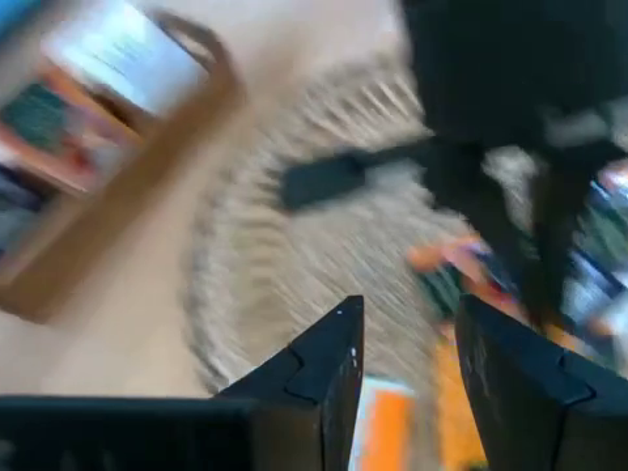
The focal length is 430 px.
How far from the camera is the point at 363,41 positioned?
16.09 inches

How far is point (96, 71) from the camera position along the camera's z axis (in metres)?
0.332

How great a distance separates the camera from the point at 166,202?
342 millimetres

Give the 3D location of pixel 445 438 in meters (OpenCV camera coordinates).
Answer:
(0.073, 0.112, 0.226)

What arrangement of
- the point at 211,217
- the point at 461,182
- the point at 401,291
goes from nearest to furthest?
the point at 461,182 < the point at 401,291 < the point at 211,217

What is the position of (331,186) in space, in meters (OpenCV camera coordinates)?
(0.008, -0.020, 0.175)

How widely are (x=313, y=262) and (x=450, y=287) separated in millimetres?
95

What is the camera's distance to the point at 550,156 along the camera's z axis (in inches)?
5.81

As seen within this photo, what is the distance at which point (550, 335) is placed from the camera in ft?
0.541

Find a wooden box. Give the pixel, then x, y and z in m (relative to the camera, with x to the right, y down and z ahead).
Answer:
[67, 156], at (-0.175, -0.057, 0.322)

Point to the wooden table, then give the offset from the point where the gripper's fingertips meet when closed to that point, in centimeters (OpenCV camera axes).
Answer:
(132, 326), offset (-14.1, 4.1, 18.7)

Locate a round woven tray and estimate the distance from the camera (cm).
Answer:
(275,301), 28.8 cm

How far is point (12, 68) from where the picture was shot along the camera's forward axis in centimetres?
43.3

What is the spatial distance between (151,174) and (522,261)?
27.8cm

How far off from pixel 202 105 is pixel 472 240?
0.236 m

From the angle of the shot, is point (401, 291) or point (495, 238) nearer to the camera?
point (495, 238)

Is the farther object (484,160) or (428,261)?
(428,261)

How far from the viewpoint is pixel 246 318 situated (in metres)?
0.285

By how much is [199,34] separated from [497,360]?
0.349 meters

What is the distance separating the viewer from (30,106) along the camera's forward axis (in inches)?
12.23
